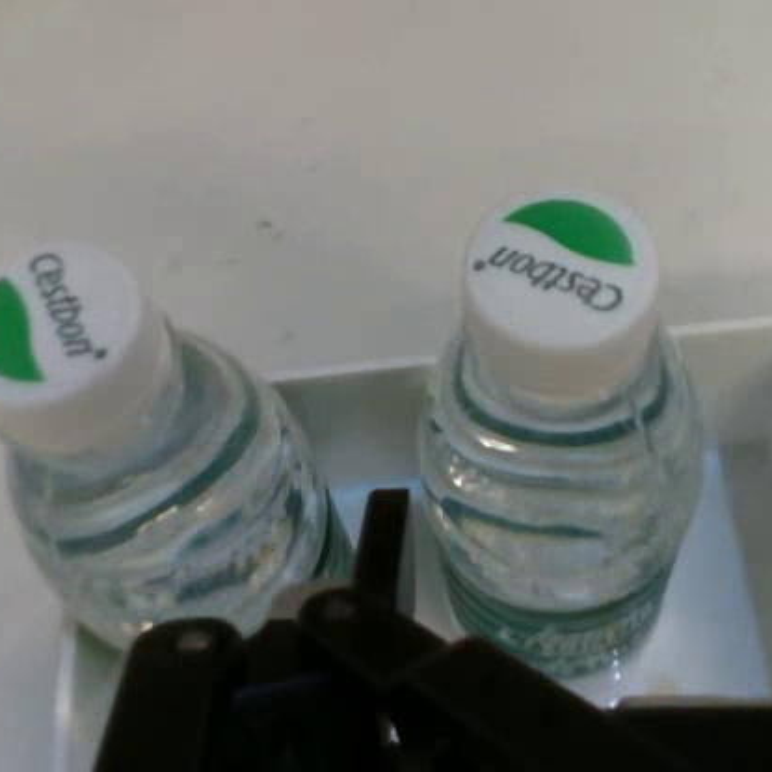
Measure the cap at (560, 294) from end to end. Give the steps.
Actual span ≈ 3.4 cm
Edges: (560, 194), (560, 404)
Span in pixels = 404 − 194 = 210 px
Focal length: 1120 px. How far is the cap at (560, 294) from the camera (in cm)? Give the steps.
Distance from the camera = focal length × actual span ÷ span in pixels = 1120 × 3.4 ÷ 210 = 18.1 cm
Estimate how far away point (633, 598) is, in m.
0.247
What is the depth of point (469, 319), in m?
0.181
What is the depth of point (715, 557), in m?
0.342
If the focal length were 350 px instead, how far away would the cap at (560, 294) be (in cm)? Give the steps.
Distance from the camera = focal length × actual span ÷ span in pixels = 350 × 3.4 ÷ 210 = 5.7 cm
